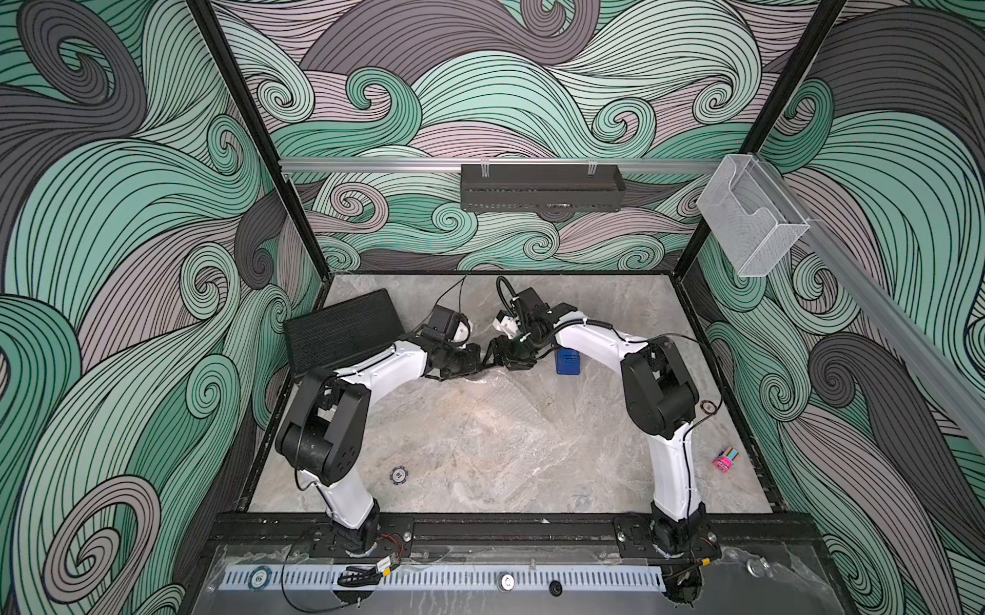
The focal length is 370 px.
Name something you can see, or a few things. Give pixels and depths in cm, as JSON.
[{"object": "pink small box", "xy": [724, 462], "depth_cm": 82.1}, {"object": "black ribbed case", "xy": [317, 342], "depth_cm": 99.6}, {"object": "white slotted cable duct", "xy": [230, 578], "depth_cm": 70.6}, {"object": "black base rail", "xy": [310, 531], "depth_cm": 74.9}]
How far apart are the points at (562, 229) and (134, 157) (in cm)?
98.5
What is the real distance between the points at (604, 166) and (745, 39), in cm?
35.5
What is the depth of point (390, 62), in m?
0.81
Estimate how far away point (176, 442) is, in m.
0.68
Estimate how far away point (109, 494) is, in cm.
56.1
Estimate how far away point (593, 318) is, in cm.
111.7
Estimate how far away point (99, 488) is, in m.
0.55
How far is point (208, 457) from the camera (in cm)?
75.9
